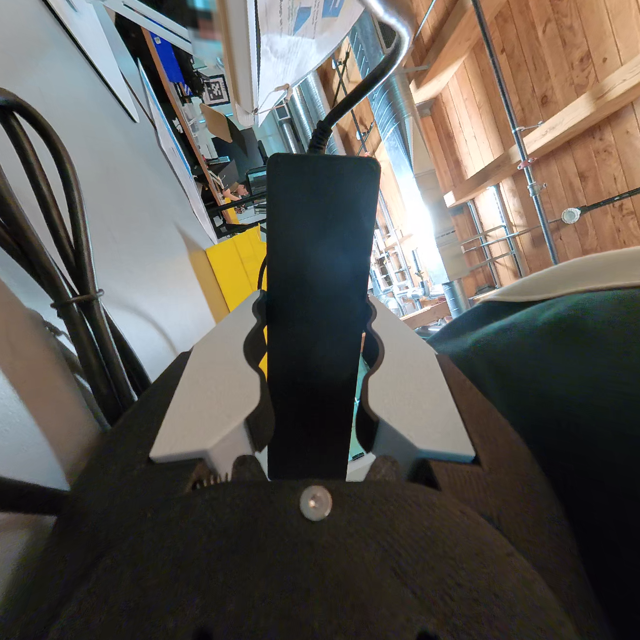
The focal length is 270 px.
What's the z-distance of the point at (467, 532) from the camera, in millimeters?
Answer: 47mm
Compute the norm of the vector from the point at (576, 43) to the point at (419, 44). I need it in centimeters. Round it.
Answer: 184cm
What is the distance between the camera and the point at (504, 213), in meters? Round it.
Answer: 2.82m
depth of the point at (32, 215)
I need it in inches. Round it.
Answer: 4in
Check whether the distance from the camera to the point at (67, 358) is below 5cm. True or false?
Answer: False
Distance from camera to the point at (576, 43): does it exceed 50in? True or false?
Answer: True
